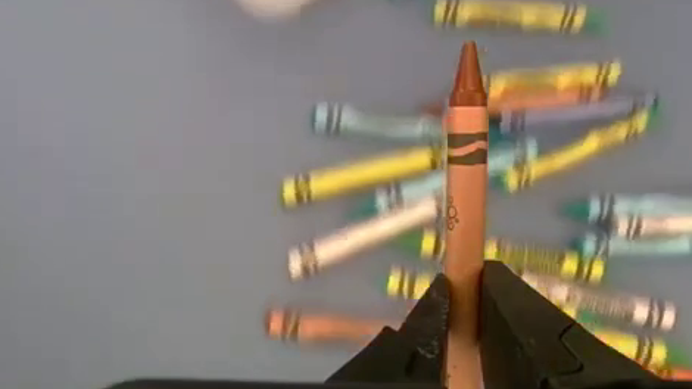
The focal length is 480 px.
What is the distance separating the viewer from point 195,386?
1.39 inches

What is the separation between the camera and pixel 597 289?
0.19 m

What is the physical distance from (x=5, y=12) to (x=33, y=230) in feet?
0.38

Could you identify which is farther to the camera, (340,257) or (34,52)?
(34,52)

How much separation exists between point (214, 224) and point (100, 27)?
0.12 meters

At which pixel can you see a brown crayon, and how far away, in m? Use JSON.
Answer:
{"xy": [467, 184], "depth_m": 0.097}

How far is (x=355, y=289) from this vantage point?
0.20m

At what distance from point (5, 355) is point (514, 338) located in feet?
0.68

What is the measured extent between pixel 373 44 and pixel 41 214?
0.17 m

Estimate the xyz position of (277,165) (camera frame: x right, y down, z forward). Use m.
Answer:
(-0.030, -0.013, 0.219)

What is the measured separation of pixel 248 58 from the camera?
239mm

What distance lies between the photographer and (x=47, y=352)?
0.20m

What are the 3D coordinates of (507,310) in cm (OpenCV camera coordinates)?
(2.7, 1.9, 7.6)

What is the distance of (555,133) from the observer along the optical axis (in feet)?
0.71

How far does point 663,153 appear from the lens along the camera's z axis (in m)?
0.21

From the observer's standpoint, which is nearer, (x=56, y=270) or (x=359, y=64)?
(x=56, y=270)

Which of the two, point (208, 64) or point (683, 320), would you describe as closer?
point (683, 320)

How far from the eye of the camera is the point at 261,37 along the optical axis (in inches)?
9.55
